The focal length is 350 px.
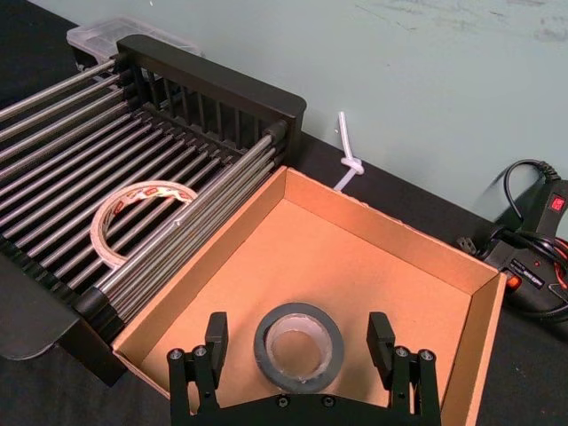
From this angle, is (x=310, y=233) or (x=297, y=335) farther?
(x=310, y=233)

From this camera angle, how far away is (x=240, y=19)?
38.7 centimetres

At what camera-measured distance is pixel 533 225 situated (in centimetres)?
27.5

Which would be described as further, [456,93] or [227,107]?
[227,107]

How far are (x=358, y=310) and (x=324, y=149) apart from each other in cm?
19.9

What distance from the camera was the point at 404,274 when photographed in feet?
0.981

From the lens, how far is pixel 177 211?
31.8cm

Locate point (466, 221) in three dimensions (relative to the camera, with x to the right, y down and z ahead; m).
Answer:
(0.179, 0.003, 0.345)

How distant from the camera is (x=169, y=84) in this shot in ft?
1.170

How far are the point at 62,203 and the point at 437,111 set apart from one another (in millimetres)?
353

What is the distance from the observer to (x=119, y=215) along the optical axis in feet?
1.014

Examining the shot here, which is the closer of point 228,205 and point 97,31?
point 228,205

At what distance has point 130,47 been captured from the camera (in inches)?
13.69

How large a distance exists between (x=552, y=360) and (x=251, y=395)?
0.225 m

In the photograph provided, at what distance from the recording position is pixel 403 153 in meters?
0.367

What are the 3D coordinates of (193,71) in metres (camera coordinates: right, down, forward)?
(-0.086, -0.137, 0.323)

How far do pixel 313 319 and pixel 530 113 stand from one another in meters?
0.239
